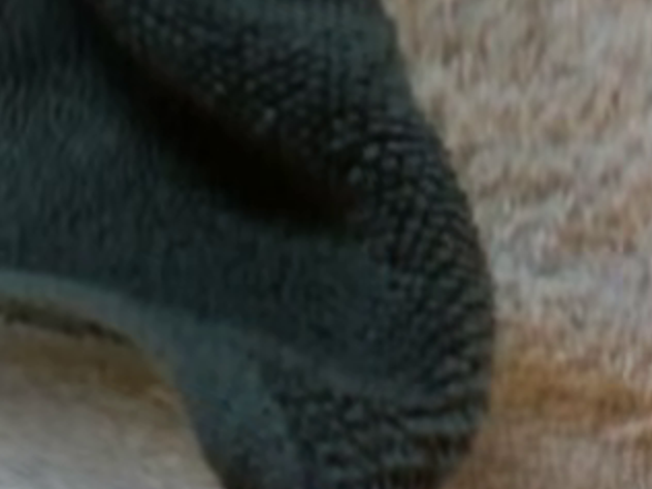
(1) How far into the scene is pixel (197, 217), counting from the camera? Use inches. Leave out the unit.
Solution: 6.2
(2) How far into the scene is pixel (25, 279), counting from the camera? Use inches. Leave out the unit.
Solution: 6.3
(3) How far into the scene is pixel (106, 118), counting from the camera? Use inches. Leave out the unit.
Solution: 6.2
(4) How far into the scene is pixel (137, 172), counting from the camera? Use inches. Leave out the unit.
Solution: 6.2
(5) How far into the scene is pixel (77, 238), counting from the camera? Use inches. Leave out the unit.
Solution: 6.3
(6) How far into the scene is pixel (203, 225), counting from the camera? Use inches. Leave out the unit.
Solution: 6.1
